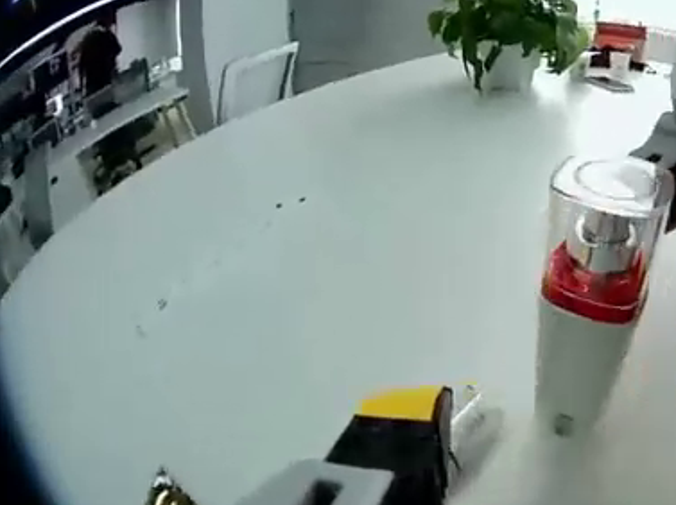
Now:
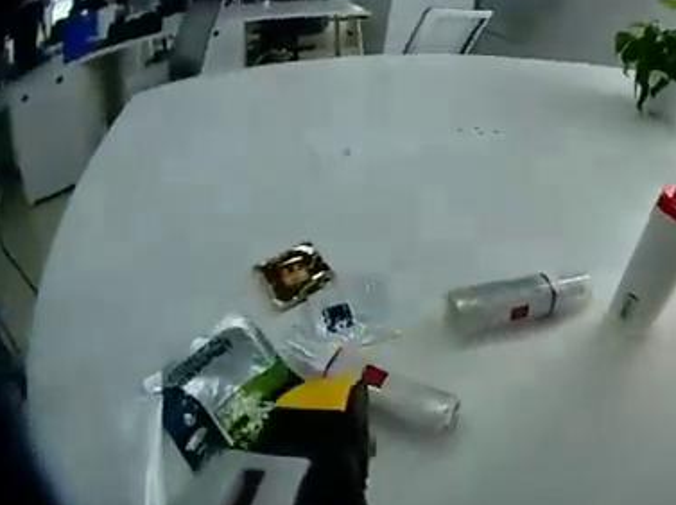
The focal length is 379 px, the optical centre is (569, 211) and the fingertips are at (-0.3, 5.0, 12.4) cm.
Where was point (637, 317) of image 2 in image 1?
[578, 430]
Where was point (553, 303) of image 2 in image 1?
[454, 459]
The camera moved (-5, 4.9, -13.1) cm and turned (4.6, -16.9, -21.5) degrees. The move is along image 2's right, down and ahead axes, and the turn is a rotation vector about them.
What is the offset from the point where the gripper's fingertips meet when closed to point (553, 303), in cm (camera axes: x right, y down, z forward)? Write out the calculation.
Same point in image 1: (454, 459)
Lens distortion: too large to triangulate
Depth by eye ~ 30.3 cm
Right of the camera = (x - centre x) * depth / focal length = (553 - 569) * 30.3 / 379 = -1.3 cm
Down from the camera = (y - centre y) * depth / focal length = (303 - 211) * 30.3 / 379 = 7.4 cm
Offset = (right, down, depth) - fingertips = (-1.3, 7.4, 30.3) - (-0.3, 5.0, 12.4) = (-1.0, 2.4, 17.9) cm
If I closed now, would that point be between the fingertips? no
